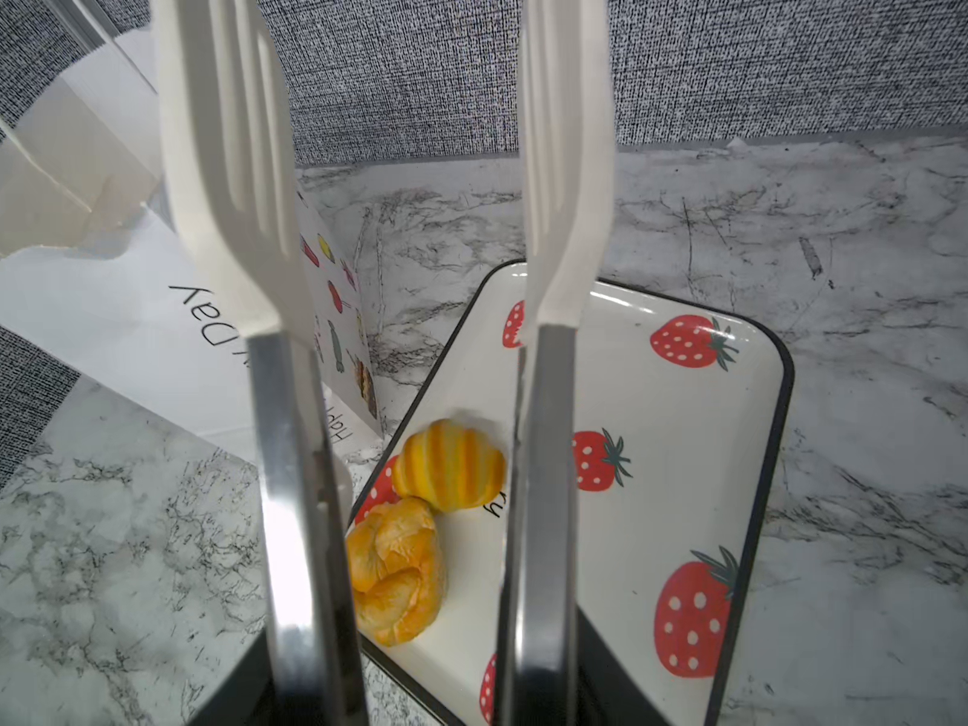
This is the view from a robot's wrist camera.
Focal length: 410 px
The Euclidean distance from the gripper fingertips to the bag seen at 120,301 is 8.0 inches.
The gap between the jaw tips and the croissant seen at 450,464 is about 8.6 inches.
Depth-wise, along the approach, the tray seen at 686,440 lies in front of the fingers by 7.5 inches.
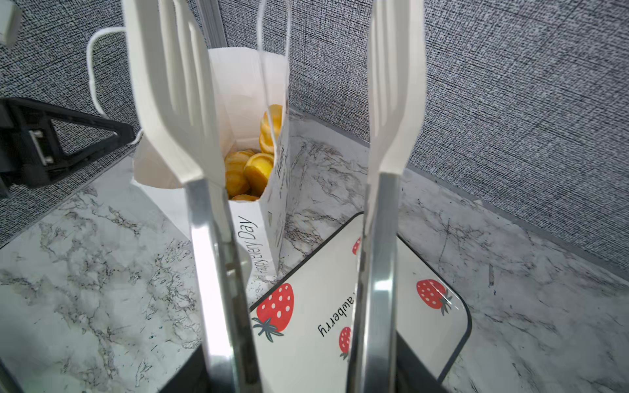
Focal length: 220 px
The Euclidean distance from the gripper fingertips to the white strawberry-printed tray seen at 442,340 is 16.3 inches.
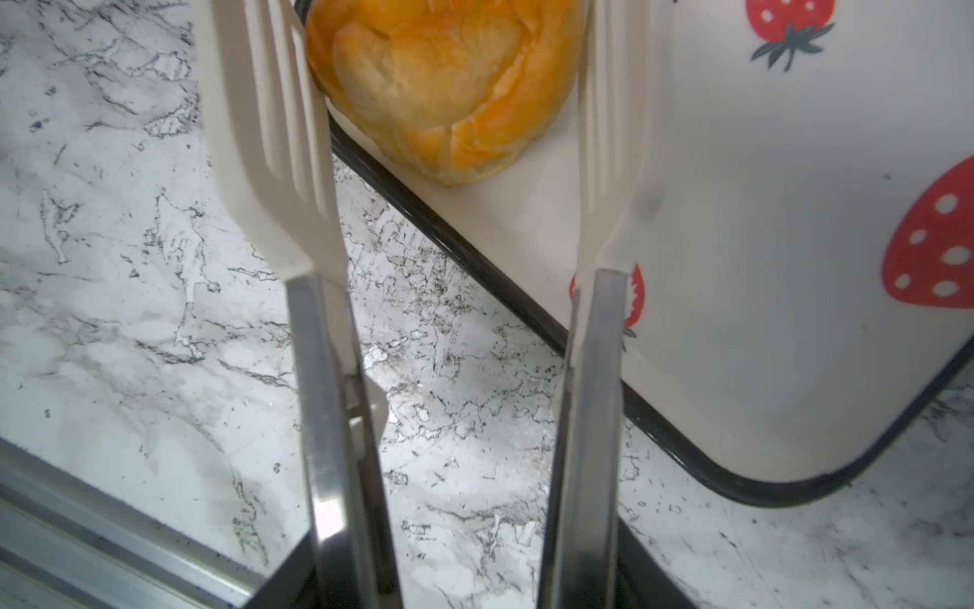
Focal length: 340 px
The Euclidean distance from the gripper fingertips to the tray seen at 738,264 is 5.1 inches.
